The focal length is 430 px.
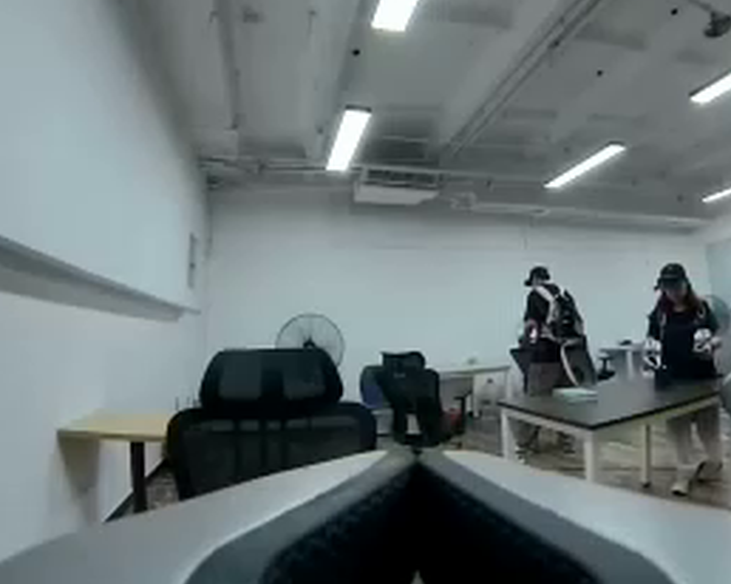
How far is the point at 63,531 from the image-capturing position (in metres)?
1.664

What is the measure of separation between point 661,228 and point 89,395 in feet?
24.525

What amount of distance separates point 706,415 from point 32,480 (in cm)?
361.0

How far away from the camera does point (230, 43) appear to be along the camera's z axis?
8.641ft

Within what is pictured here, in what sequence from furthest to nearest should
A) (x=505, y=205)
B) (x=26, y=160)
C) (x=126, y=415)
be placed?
(x=505, y=205), (x=126, y=415), (x=26, y=160)

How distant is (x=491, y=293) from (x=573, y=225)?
169.9 cm

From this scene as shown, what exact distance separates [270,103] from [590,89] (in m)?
3.152

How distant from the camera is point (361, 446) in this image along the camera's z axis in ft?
3.498

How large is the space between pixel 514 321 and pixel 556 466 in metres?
2.452

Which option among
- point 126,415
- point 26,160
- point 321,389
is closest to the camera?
point 321,389

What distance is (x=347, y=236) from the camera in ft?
16.546

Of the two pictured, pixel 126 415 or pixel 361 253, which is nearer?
pixel 126 415

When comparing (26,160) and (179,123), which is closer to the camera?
(26,160)

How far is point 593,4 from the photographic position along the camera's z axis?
2.303 metres

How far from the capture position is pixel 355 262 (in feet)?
16.438

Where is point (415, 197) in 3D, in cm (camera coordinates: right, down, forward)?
(57.0, -110.5, 484.1)

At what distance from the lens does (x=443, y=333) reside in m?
5.075

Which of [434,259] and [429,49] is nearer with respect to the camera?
[429,49]

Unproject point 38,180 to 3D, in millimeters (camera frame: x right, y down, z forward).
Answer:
(-1242, -390, 1381)

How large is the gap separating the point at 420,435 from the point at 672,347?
181.2cm

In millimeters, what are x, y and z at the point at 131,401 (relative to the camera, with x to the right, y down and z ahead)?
(-1576, 754, 2722)

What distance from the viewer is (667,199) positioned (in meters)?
5.374

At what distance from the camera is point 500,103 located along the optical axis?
353.3 cm
